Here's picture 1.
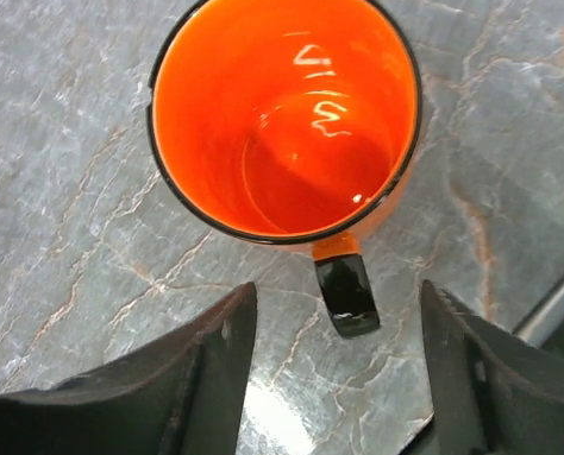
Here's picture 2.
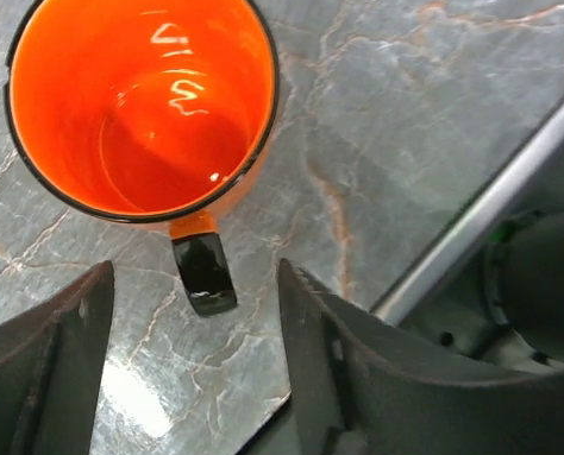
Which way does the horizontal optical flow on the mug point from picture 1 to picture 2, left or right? left
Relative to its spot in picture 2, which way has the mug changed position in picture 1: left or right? right
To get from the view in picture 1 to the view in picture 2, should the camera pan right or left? right
